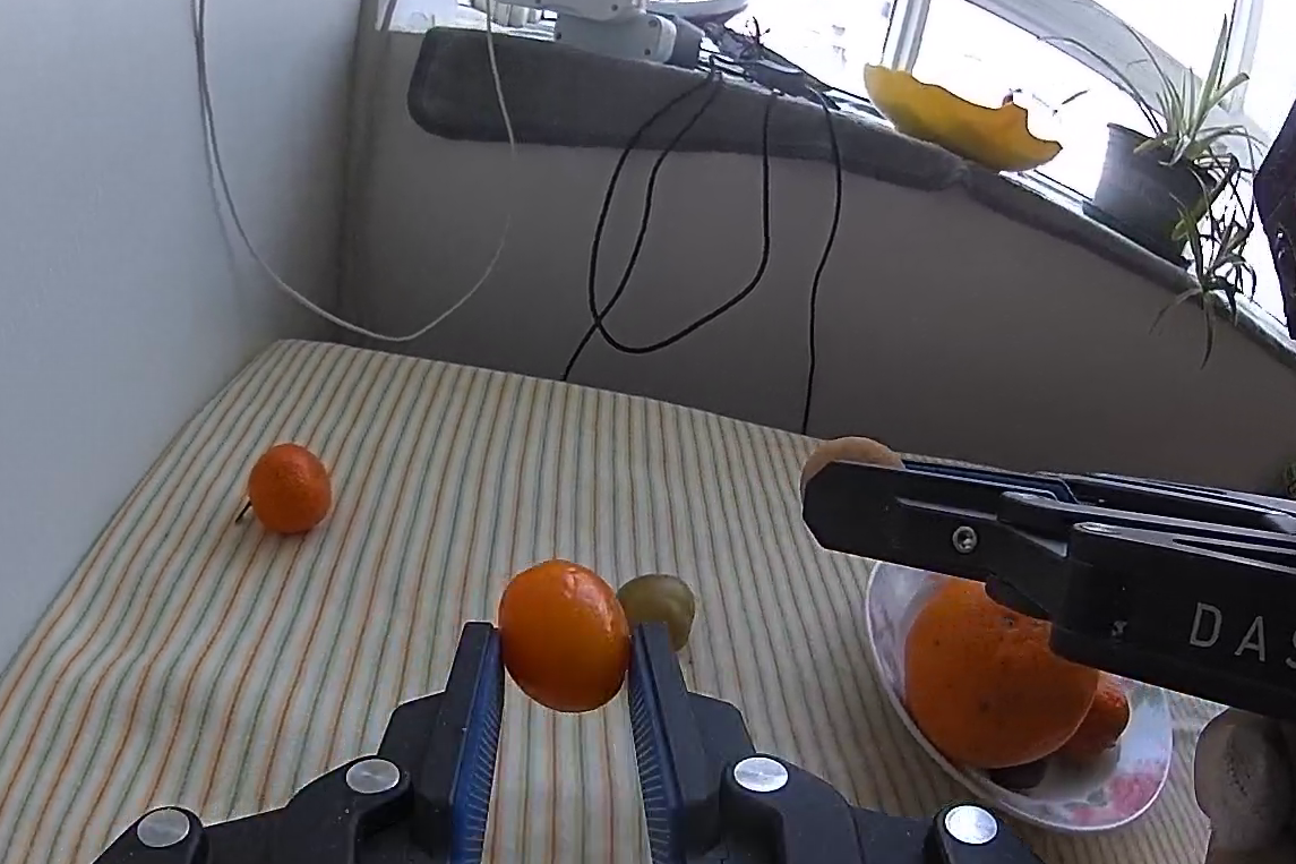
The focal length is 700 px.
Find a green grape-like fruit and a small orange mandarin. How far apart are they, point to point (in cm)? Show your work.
Green grape-like fruit: at (660, 601), depth ≈ 25.7 cm
Small orange mandarin: at (564, 635), depth ≈ 11.3 cm
Gap in the image plane ≈ 4.3 cm
Depth gap = 25.7 - 11.3 = 14.4 cm
Distance = sqrt(gap in the image plane^2 + depth gap^2) = sqrt(4.3^2 + 14.4^2) = 15.0 cm
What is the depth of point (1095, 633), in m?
0.066
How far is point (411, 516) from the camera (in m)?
0.304
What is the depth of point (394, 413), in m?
0.365
